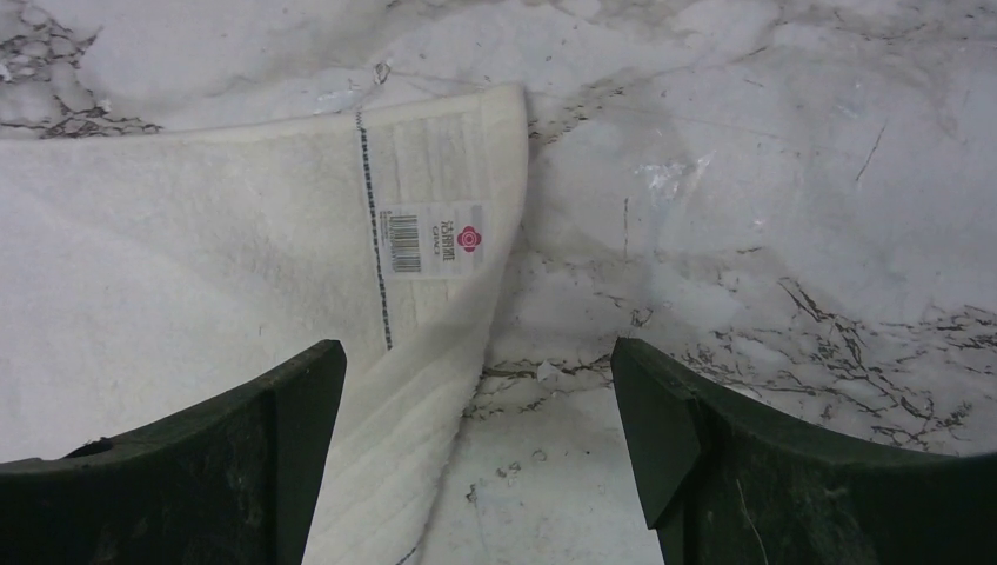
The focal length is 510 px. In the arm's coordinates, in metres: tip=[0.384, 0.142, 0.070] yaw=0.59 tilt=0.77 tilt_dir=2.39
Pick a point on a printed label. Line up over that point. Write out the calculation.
Printed label: pixel (434, 234)
Going straight down, the gripper lands at: (513, 313)
Offset right in the image ≈ -0.032 m
Offset up in the image ≈ 0.031 m
Image right, in the arm's axes = (cos(yaw), sin(yaw)) = (cos(0.59), sin(0.59)) = (0.831, 0.556)
Image up, in the arm's axes = (-sin(yaw), cos(yaw)) = (-0.556, 0.831)
Move = offset right · image right + offset up · image up = -0.032 · (0.831, 0.556) + 0.031 · (-0.556, 0.831) = (-0.044, 0.008) m
New position = tip + move = (0.384, 0.142) + (-0.044, 0.008) = (0.340, 0.150) m
Distance to move = √((-0.044)² + 0.008²) = 0.045 m
Lined up before moving (within 0.02 m)? 0.045 ≥ 0.02, so no
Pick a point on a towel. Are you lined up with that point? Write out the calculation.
Towel: pixel (209, 247)
Going straight down, the gripper lands at: (513, 313)
Offset right in the image ≈ -0.136 m
Offset up in the image ≈ 0.026 m
Image right, in the arm's axes = (cos(yaw), sin(yaw)) = (cos(0.59), sin(0.59)) = (0.831, 0.556)
Image up, in the arm's axes = (-sin(yaw), cos(yaw)) = (-0.556, 0.831)
Move = offset right · image right + offset up · image up = -0.136 · (0.831, 0.556) + 0.026 · (-0.556, 0.831) = (-0.127, -0.054) m
New position = tip + move = (0.384, 0.142) + (-0.127, -0.054) = (0.257, 0.088) m
Distance to move = √((-0.127)² + (-0.054)²) = 0.138 m
Lined up (within 0.02 m)? 0.138 ≥ 0.02, so no
